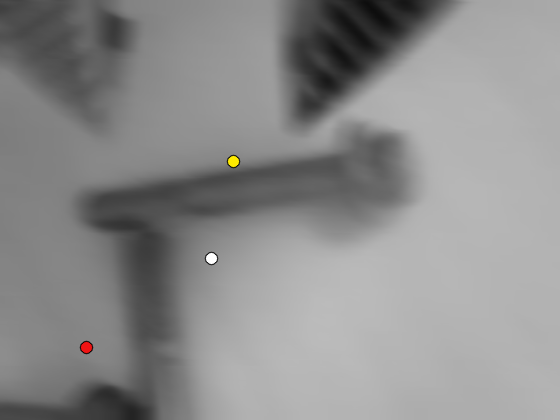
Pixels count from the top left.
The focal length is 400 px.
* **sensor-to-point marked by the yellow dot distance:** 0.174 m
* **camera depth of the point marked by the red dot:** 0.166 m
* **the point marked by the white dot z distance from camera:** 0.175 m
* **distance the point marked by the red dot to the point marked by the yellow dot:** 0.099 m
